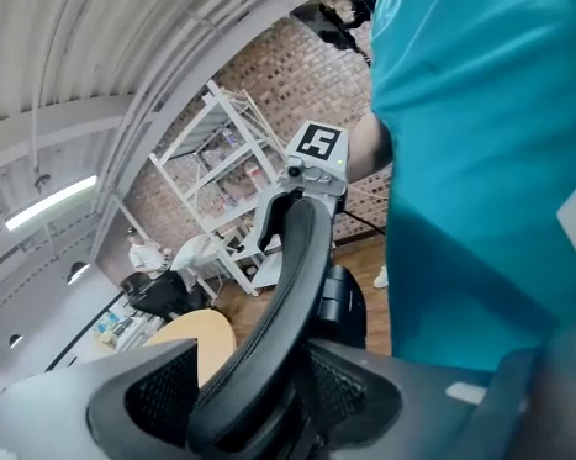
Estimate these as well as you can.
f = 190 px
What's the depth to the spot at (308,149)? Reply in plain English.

Seen from the camera, the spot at (308,149) lies at a depth of 9.9 inches.

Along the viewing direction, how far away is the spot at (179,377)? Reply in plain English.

In this image, the depth of the spot at (179,377) is roughly 2.0 inches.

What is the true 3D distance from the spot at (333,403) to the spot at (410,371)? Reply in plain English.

The Euclidean distance from the spot at (333,403) to the spot at (410,371) measures 1.3 inches.

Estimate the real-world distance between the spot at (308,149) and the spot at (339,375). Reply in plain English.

A string stretched from the spot at (308,149) to the spot at (339,375) would measure 10.0 inches.

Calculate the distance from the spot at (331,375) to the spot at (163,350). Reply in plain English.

The distance from the spot at (331,375) to the spot at (163,350) is 2.6 inches.

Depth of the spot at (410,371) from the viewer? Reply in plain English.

The depth at the spot at (410,371) is 1.9 inches.

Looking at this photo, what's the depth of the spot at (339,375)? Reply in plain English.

Seen from the camera, the spot at (339,375) lies at a depth of 2.2 inches.

